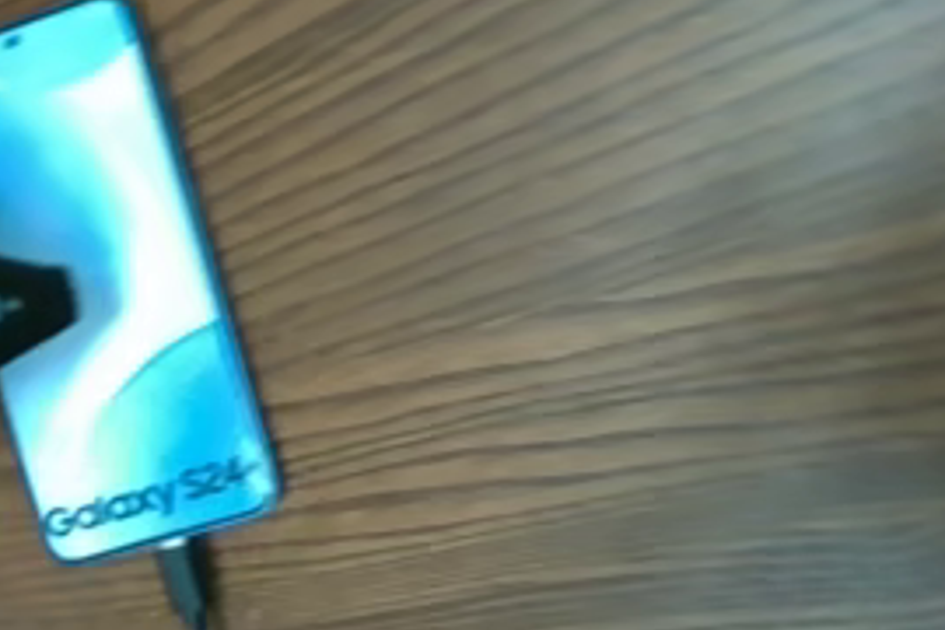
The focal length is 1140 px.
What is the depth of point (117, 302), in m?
0.337
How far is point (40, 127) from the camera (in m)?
0.337
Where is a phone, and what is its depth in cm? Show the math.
Location: (40, 113)
Edges: (13, 25), (171, 536)
Apparent span = sqrt((171 - 13)**2 + (536 - 25)**2) = 535 px
Actual span ~ 16.0 cm
Depth = focal length * actual span / apparent span = 1140 * 16.0 / 535 = 34.1 cm
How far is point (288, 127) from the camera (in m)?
0.323
